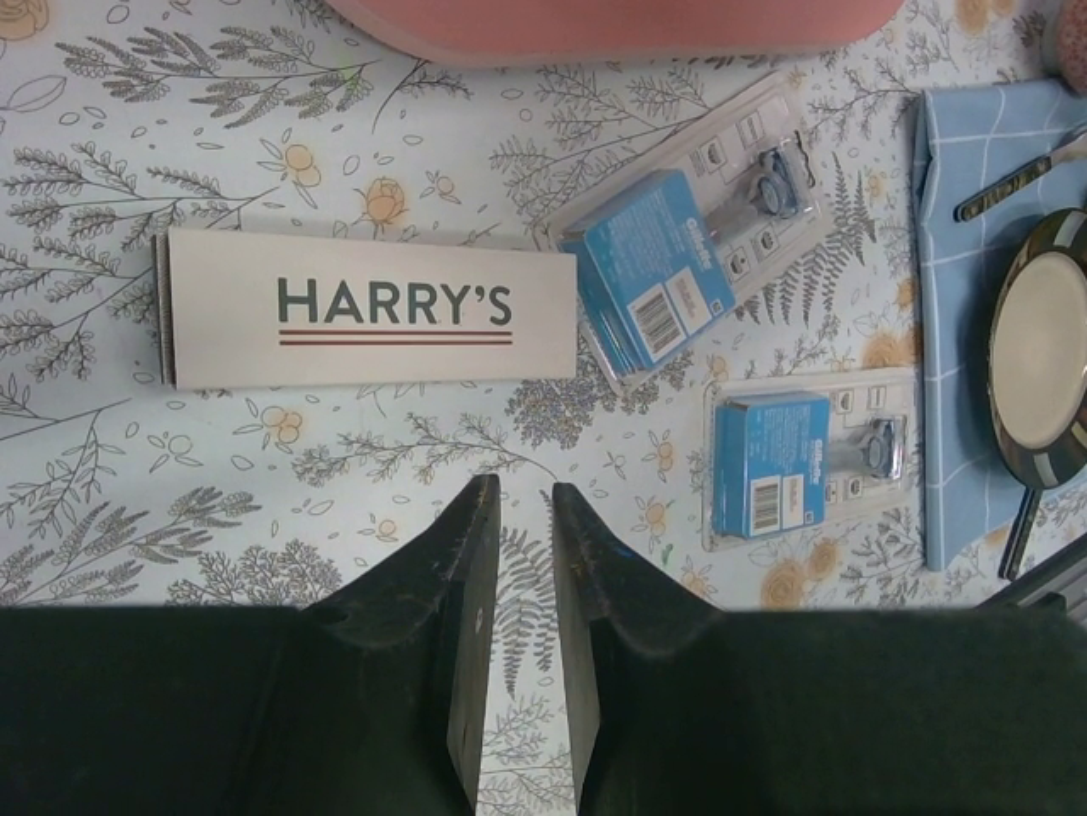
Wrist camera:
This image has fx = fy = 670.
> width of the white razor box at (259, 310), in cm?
5
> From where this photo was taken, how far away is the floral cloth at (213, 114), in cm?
26
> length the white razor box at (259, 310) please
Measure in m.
0.17
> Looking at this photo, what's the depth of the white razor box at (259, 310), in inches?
9
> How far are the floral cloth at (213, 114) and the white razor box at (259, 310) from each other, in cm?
8
